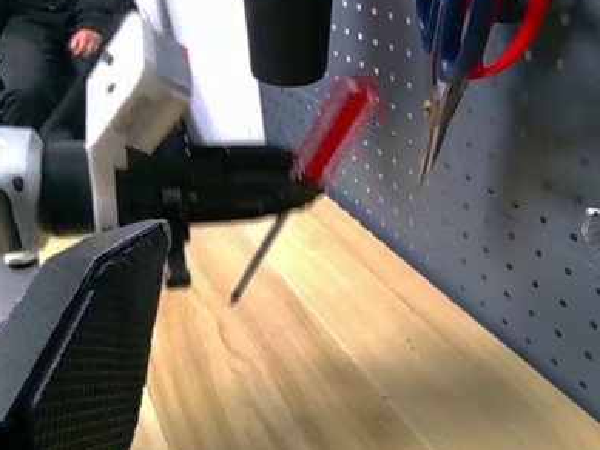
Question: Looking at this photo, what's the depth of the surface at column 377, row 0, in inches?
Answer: The depth is 19.0 inches.

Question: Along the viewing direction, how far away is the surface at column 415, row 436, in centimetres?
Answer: 38.4 centimetres.

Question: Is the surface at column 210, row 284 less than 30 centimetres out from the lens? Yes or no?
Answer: No

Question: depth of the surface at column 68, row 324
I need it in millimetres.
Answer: The depth is 70 millimetres.

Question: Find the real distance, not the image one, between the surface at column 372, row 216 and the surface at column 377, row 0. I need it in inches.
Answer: About 8.7 inches apart.

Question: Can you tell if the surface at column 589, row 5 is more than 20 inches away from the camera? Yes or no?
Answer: No

